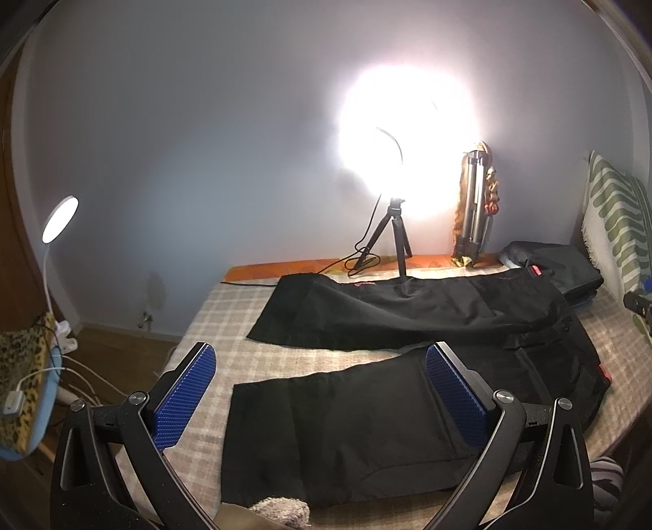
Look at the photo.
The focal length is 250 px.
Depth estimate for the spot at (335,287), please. ~0.540 m
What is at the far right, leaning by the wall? A green and white striped pillow
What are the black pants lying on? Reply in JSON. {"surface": "bed with a checked cover"}
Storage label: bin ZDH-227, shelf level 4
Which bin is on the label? ZDH-227
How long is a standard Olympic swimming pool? An Olympic swimming pool is 50 metres long.
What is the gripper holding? The grippers aren't holding anything.
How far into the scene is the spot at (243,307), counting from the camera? ~0.528 m
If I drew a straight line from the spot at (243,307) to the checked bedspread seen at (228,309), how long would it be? ~0.035 m
